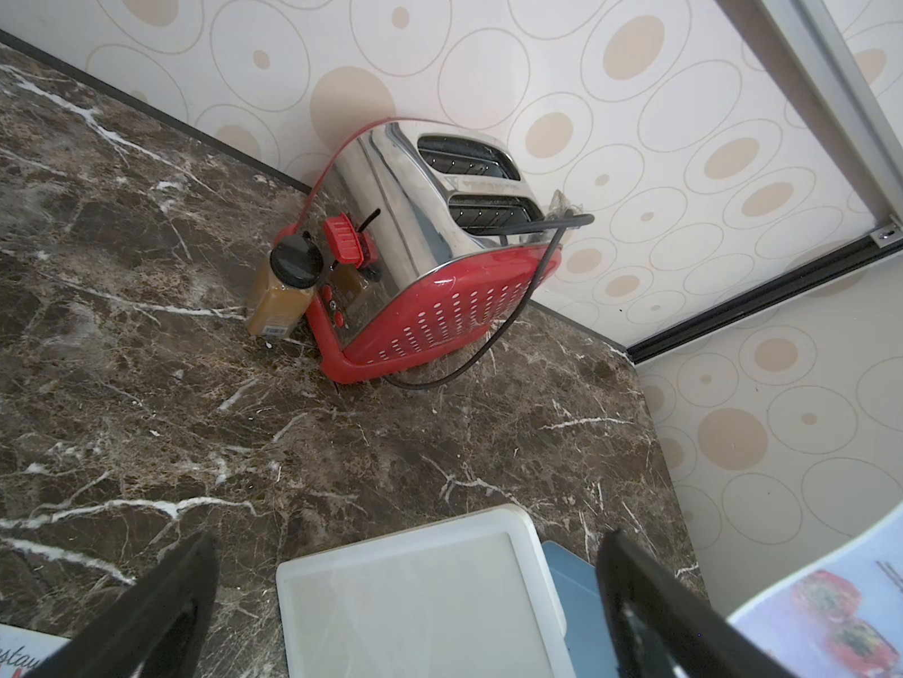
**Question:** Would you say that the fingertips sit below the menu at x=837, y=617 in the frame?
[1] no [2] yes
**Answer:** 1

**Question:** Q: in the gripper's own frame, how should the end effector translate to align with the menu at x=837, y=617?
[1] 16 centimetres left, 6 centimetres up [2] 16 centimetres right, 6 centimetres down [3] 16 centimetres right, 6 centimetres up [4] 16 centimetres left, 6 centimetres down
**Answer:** 2

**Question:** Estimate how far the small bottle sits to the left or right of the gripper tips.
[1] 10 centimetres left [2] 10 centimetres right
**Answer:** 1

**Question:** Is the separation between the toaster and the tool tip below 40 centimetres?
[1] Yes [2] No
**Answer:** 1

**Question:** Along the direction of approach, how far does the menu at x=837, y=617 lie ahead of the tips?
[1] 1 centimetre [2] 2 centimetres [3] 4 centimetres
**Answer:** 2

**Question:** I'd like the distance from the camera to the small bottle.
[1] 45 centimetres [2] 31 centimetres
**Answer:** 2

